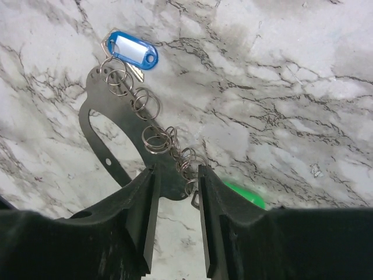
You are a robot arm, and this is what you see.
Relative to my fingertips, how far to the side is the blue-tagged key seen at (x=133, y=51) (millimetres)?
41 millimetres to the left
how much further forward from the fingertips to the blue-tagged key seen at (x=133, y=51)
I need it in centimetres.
10.6 centimetres
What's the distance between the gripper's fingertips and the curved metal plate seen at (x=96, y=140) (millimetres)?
130 millimetres
